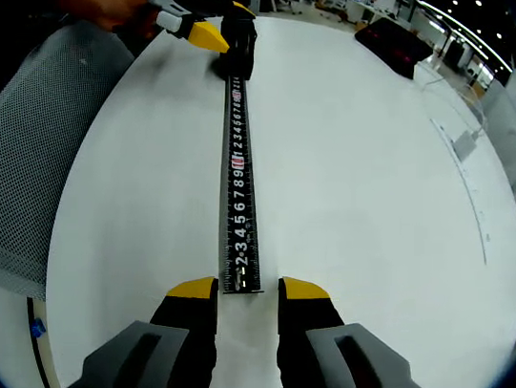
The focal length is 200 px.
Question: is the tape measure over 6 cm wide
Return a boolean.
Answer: False

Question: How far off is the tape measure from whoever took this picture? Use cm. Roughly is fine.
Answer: Around 12 cm.

